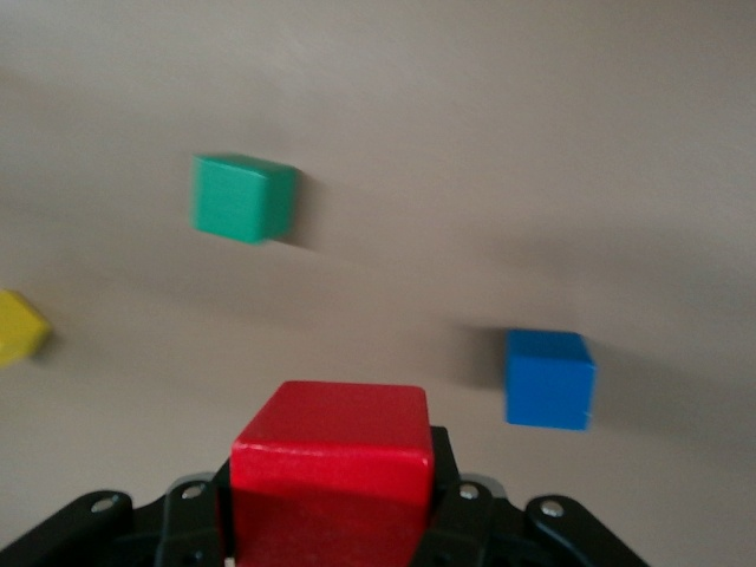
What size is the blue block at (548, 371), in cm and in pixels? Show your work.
True size ≈ 6.5 cm
Endpoints: (544, 426), (552, 331)
Size in pixels = √((552 − 544)² + (426 − 331)²) = 95 px
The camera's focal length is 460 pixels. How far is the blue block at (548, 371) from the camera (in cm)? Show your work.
Distance = focal length × true size ÷ size in pixels = 460 × 6.5 ÷ 95 = 31.5 cm
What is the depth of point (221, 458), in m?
0.428
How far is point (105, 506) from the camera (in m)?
0.107
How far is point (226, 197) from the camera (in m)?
0.295
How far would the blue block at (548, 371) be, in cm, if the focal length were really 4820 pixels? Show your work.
Distance = focal length × true size ÷ size in pixels = 4820 × 6.5 ÷ 95 = 329.8 cm
